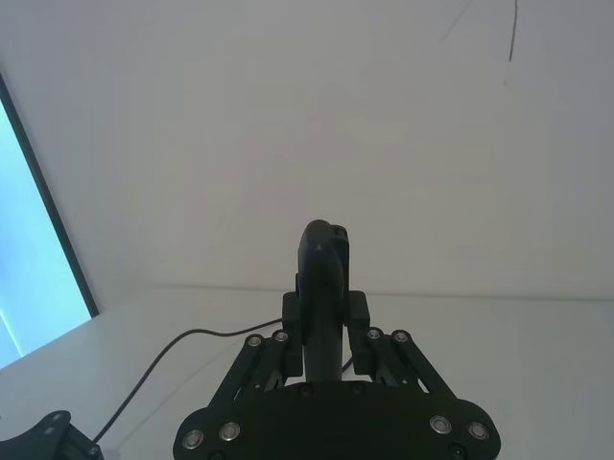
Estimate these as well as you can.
Q: Estimate the distance between the camera and pixel column 149, row 57.
[A] 142.0 cm
[B] 64.7 cm
A: [B] 64.7 cm
Q: I'd like to know how much farther pixel column 80, row 412 is than pixel column 574, row 443 from where the camera is.
[A] 8.6 cm
[B] 15.7 cm
A: [B] 15.7 cm
Q: Which one's further back, pixel column 311, row 389 or pixel column 91, row 210?
[A] pixel column 91, row 210
[B] pixel column 311, row 389
A: [A] pixel column 91, row 210
Q: camera distance: pixel column 28, row 391 less than pixel column 19, row 172?
[A] Yes
[B] No
A: [A] Yes
